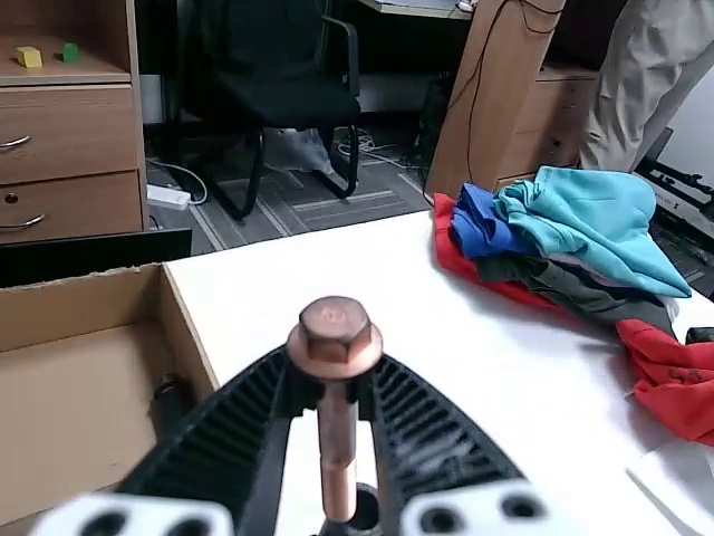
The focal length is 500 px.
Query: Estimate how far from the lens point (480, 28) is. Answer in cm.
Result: 230.4 cm from the camera.
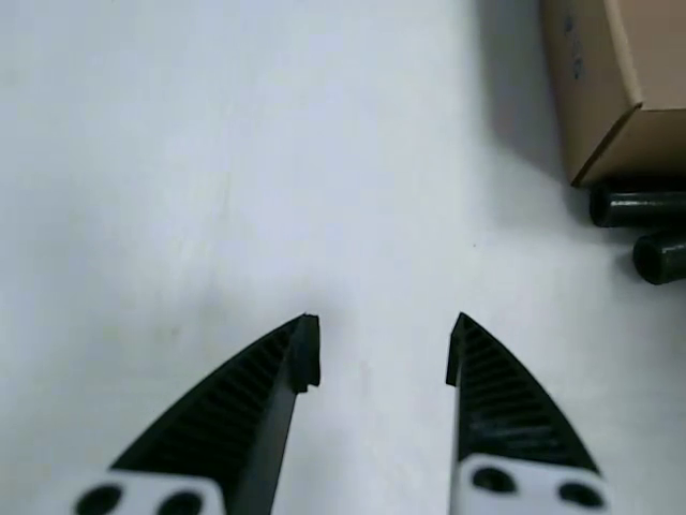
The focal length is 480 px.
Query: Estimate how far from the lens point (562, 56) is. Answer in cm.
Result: 20.6 cm from the camera.
